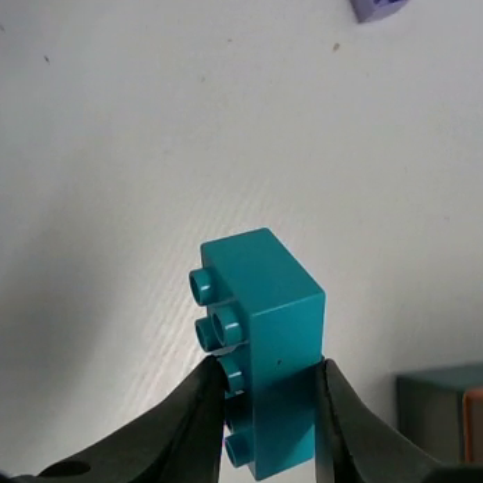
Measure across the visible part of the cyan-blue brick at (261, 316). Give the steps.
True size ≈ 6.9 cm
Edges: (241, 235), (298, 464)
Size in the image = sqrt((298 - 241)^2 + (464 - 235)^2) = 236 px
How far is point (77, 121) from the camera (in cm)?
33.0
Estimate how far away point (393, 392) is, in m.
0.410
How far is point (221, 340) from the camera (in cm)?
12.7
